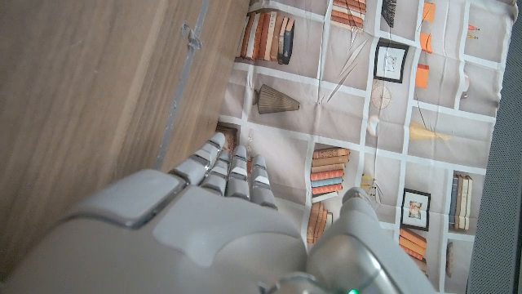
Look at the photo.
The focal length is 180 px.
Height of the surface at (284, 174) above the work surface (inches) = 8.3
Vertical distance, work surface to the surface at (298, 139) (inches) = 9.0
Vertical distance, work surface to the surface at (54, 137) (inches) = 0.0
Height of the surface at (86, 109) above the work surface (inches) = 0.0
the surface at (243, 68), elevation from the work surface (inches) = 1.2
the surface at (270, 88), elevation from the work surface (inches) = 4.5
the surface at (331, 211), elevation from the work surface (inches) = 14.3
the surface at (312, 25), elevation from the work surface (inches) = 7.5
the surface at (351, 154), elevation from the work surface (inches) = 15.4
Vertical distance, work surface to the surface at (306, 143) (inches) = 10.0
